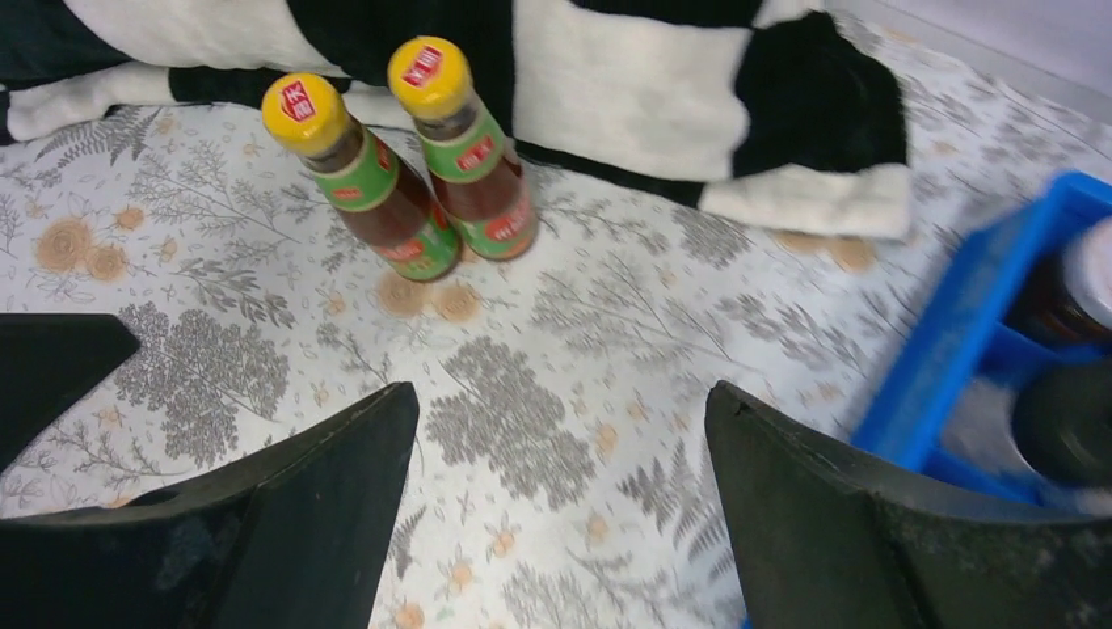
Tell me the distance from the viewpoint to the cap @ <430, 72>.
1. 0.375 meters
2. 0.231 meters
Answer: 2
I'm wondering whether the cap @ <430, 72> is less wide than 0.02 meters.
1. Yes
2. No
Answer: 2
